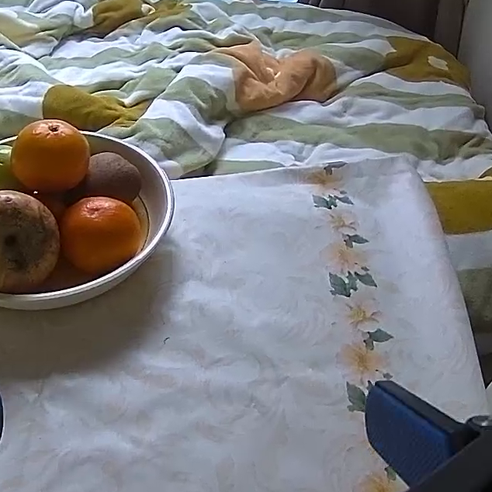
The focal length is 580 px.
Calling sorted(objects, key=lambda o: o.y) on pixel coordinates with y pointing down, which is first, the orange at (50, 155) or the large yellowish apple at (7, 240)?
the orange
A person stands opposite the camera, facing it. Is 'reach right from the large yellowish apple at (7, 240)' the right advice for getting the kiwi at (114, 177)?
no
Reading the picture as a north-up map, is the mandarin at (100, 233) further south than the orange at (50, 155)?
yes
